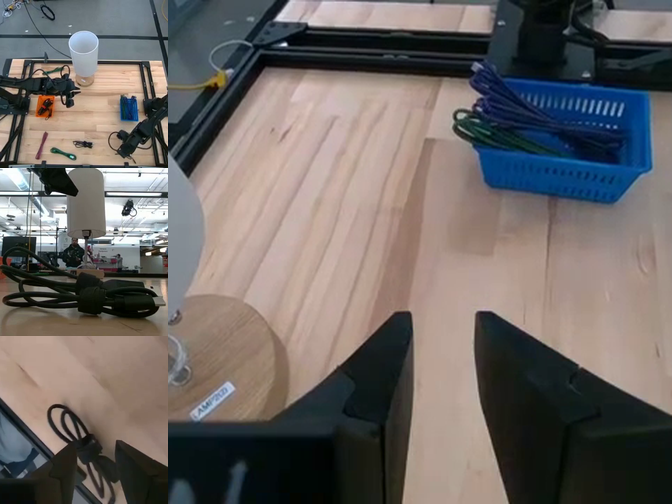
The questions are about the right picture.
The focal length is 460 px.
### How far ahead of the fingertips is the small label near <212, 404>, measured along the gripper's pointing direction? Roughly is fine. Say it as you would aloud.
Sixteen centimetres

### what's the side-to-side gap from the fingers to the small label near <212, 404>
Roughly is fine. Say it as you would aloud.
Fifteen centimetres left

